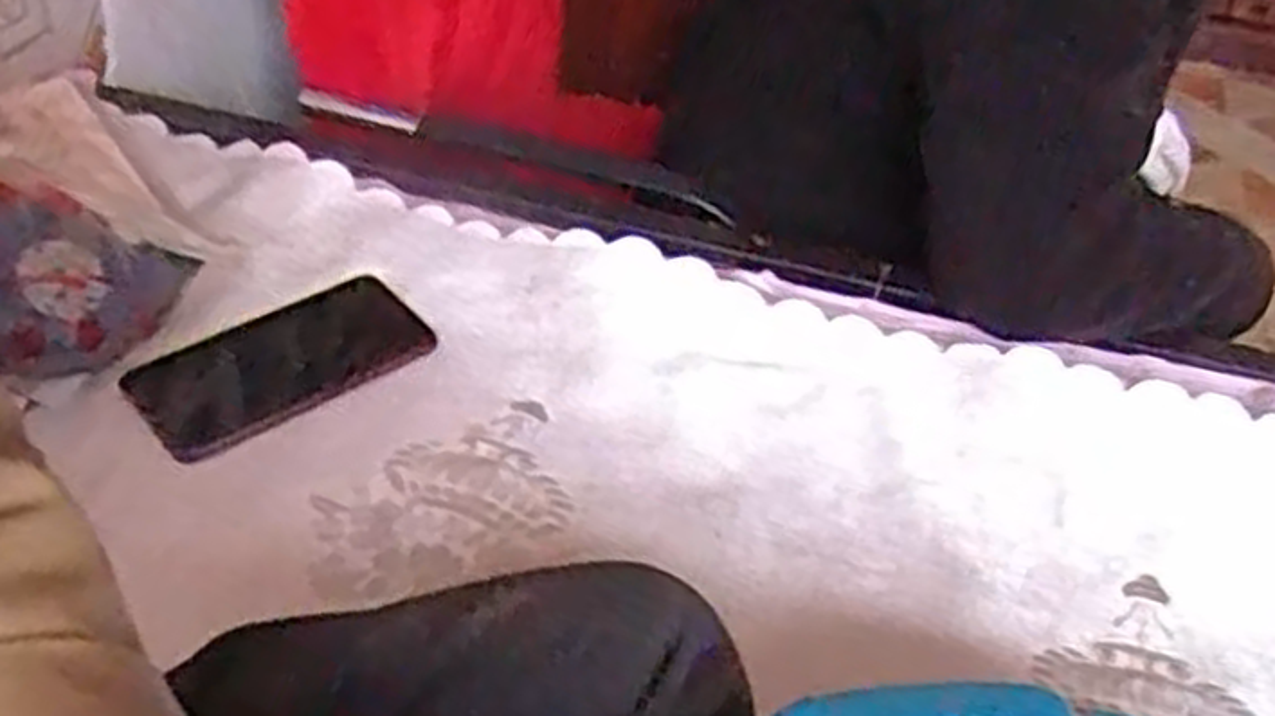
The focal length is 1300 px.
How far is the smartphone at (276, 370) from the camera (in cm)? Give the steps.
Edges: (145, 423), (408, 306)
Physical span across the view: about 16.3 cm
Span in the image = sqrt((408 - 145)^2 + (423 - 306)^2) = 288 px
Distance = focal length * physical span / span in the image = 1300 * 16.3 / 288 = 73.6 cm
